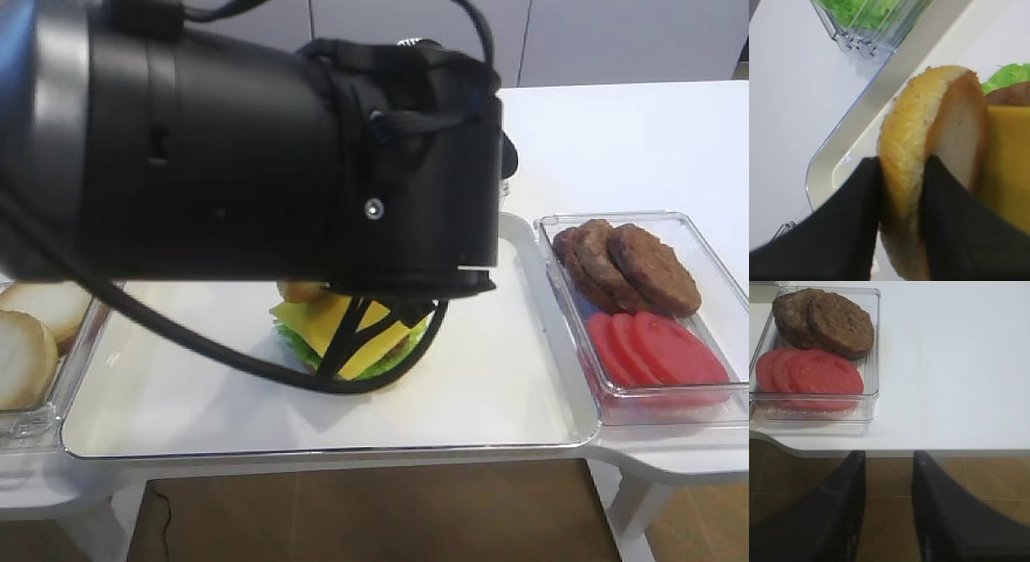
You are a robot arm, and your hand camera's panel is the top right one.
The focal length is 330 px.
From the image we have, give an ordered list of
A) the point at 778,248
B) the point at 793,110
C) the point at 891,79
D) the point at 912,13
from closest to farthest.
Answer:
1. the point at 778,248
2. the point at 912,13
3. the point at 891,79
4. the point at 793,110

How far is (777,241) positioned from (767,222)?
1.374 ft

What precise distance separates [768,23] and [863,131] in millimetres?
293

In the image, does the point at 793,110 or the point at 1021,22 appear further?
the point at 793,110

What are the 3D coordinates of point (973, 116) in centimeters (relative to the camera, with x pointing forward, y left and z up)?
(15.0, -3.9, 1.1)

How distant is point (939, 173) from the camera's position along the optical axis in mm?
103

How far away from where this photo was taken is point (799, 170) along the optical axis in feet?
1.344

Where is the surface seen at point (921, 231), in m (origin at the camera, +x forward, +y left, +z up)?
(0.114, -0.011, -0.030)

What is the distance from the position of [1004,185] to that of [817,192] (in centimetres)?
21.9

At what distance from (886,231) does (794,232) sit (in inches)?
1.98

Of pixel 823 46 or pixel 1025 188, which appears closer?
pixel 1025 188

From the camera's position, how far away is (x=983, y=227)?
2.86 inches

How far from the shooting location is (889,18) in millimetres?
247

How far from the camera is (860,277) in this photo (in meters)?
0.079

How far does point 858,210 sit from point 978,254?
33 mm

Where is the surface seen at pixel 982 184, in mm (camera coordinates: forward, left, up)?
(178, -50, -23)

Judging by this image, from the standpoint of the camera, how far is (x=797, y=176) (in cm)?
41.1

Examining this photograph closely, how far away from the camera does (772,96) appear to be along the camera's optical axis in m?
0.473

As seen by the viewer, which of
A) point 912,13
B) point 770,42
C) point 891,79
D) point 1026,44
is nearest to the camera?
point 1026,44

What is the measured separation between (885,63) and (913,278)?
19.0 cm

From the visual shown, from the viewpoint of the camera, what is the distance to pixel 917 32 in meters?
0.260

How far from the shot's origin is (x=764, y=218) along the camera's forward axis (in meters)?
0.460
